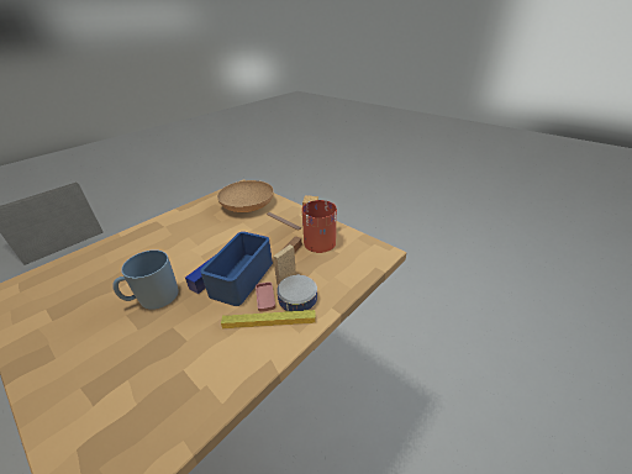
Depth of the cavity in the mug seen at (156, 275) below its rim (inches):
3.6
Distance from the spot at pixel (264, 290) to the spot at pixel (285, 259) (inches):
3.4
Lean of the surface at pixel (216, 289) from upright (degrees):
0
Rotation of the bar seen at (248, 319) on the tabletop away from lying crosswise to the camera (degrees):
3
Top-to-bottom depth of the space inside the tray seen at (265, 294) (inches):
0.3
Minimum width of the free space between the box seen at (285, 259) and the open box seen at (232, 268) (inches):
1.7
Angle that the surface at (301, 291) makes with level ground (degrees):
0
